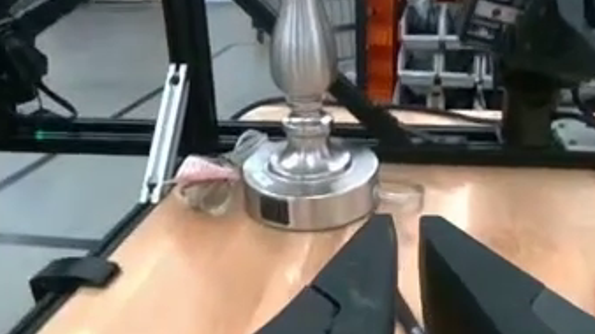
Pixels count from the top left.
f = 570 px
Question: Taking depth into account, what's the distance between pixel 161,134 and pixel 446,229?
[A] 50.5 cm
[B] 26.7 cm
Answer: [A] 50.5 cm

Question: Which is further into the scene, pixel 14,229 or pixel 164,211?
[A] pixel 14,229
[B] pixel 164,211
Answer: [A] pixel 14,229

Question: what is distance of pixel 102,62 to the camera
[A] 397.6 cm
[B] 4181.9 cm
[C] 871.2 cm
[D] 1908.7 cm
Answer: [A] 397.6 cm

Question: How far off is pixel 446,229 from whoever took this picture?
[A] 9.5 cm
[B] 98.7 cm
[C] 45.3 cm
[D] 20.8 cm
Answer: [A] 9.5 cm

Question: I want to know how far pixel 458,282 is from the camera.
[A] 3.8 cm
[B] 7.7 cm
Answer: [B] 7.7 cm

